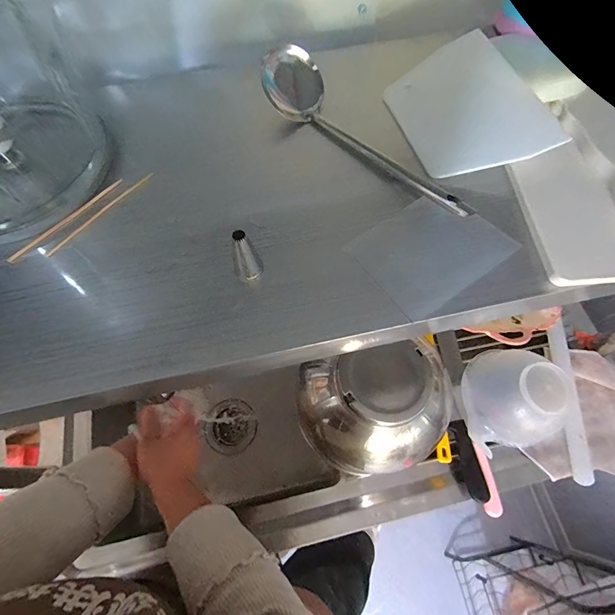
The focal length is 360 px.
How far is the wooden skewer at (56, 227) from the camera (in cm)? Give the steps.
Edge pixels: (7, 262), (121, 181)
Physical size: about 10.2 cm
Size in the image = sqrt((121 - 7)^2 + (262 - 181)^2) = 140 px
Depth = focal length * physical size / size in the image = 360 * 10.2 / 140 = 26.2 cm
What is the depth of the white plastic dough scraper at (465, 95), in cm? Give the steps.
Edge pixels: (451, 41), (530, 159)
Physical size: about 11.1 cm
Size in the image = sqrt((530 - 451)^2 + (159 - 41)^2) = 142 px
Depth = focal length * physical size / size in the image = 360 * 11.1 / 142 = 28.1 cm
